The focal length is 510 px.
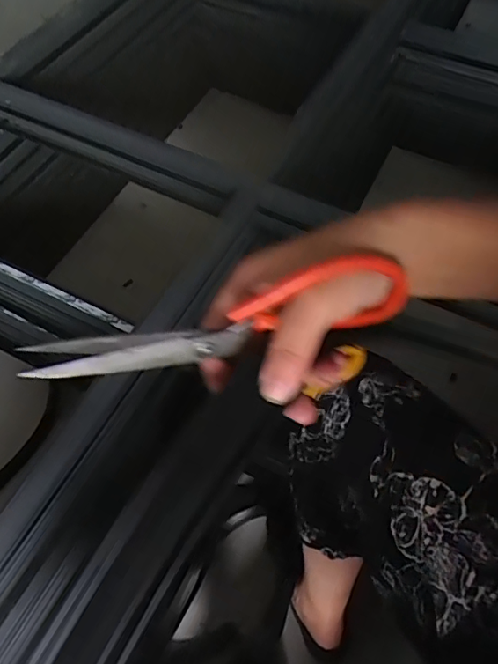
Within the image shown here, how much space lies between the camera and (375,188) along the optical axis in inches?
53.16

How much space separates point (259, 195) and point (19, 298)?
1.429ft

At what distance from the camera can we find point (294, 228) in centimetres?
84.8

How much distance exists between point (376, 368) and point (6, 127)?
0.880 metres

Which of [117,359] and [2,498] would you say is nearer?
[117,359]

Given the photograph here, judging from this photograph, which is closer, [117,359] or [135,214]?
[117,359]

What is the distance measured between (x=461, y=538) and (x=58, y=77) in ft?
4.590

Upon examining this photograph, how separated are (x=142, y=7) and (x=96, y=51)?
0.574 feet

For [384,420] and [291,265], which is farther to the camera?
[384,420]

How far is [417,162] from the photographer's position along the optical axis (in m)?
1.283

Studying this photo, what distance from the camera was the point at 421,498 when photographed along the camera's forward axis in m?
0.485

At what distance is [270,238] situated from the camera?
0.877m

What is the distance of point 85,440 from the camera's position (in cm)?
63.1

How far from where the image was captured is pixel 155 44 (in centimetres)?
148.6

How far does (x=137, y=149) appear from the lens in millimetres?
905

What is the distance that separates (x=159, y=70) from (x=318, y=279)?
1.521 m

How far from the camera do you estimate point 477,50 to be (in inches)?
46.14

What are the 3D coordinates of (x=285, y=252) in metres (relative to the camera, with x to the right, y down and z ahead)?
(0.019, -0.041, 0.266)

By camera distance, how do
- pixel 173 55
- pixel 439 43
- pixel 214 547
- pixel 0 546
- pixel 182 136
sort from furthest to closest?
pixel 182 136 → pixel 173 55 → pixel 439 43 → pixel 214 547 → pixel 0 546

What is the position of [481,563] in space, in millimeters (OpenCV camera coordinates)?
(204, 203, 448)

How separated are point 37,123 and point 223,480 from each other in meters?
0.765

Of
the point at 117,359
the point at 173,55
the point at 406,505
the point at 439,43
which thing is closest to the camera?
the point at 117,359

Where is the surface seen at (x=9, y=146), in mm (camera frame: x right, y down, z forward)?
(-475, -367, 1012)
